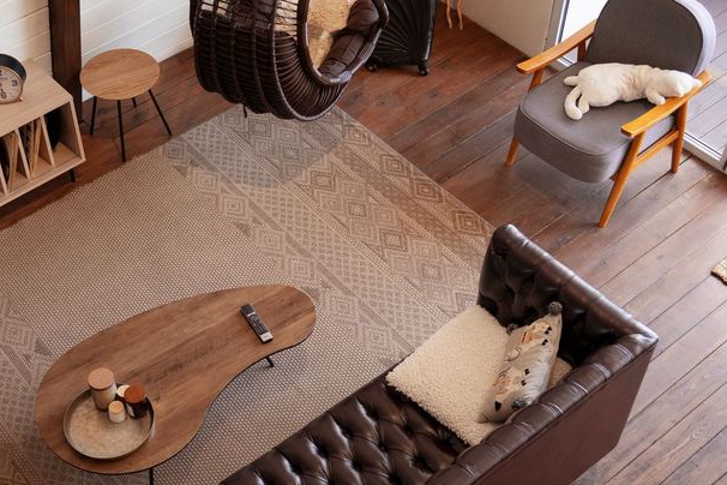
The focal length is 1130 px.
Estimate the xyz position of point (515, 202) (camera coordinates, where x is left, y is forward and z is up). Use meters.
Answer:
(-0.71, 5.44, 0.19)

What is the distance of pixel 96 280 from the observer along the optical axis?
4937 mm

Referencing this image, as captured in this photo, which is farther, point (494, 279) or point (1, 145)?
point (1, 145)

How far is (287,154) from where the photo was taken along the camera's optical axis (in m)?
5.57

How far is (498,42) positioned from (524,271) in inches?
100

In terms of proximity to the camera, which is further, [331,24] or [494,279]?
[331,24]

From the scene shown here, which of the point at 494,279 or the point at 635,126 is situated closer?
the point at 494,279

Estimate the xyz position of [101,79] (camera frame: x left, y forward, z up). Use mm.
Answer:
(1238, 5271, 770)

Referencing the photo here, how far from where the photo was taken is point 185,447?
4.18 meters

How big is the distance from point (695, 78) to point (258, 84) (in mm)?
2030

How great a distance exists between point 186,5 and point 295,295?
208cm

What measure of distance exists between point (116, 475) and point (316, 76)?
5.74 feet

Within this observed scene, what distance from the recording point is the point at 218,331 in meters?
4.29

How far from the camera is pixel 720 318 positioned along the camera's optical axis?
16.4ft

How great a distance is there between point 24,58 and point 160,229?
1025 millimetres

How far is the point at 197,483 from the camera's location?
4.28 m

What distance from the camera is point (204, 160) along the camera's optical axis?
5.48 m

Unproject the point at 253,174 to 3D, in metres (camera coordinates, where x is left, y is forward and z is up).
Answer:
(0.53, 5.45, 0.33)

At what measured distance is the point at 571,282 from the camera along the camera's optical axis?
3941 millimetres

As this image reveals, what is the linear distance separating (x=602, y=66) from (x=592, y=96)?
0.16m

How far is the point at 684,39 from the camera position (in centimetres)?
513
